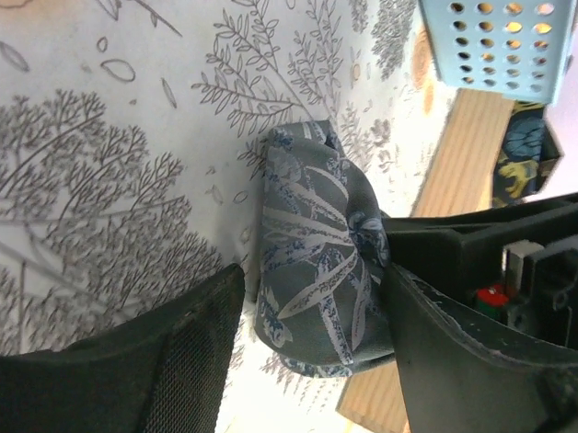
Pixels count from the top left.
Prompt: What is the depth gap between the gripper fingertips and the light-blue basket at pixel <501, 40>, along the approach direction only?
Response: 6.3 inches.

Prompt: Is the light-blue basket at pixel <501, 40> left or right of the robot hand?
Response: Right.

